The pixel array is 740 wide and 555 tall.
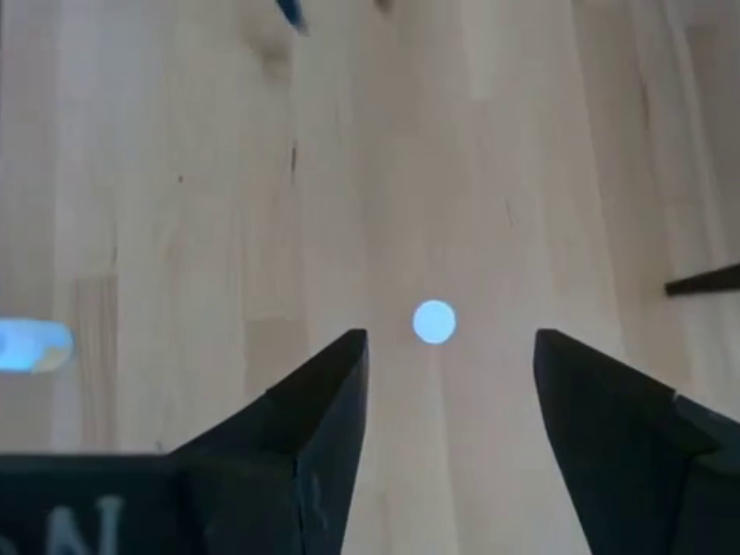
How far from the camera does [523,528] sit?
0.354m

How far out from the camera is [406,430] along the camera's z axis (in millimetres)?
366

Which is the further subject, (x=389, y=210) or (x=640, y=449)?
(x=389, y=210)

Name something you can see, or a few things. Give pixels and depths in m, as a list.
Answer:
- pale round bottle cap (433, 321): 0.376 m

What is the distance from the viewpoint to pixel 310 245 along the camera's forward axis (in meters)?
0.387

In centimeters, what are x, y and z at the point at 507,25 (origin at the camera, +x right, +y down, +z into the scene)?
(11.7, -21.4, 41.1)

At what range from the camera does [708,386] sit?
365mm

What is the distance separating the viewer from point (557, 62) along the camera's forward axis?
0.405 metres

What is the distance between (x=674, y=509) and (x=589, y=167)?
38.0 cm

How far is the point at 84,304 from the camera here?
0.385 m

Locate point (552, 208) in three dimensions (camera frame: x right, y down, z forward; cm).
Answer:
(14.5, -5.5, 38.7)

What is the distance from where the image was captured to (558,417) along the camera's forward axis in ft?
0.294

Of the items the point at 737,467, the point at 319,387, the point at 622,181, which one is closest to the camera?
the point at 737,467

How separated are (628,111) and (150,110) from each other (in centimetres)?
39.0

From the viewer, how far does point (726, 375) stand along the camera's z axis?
0.365 m

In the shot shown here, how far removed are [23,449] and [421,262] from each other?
32.0cm

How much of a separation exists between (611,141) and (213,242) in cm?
32.8

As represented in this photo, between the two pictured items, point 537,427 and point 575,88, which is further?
point 575,88
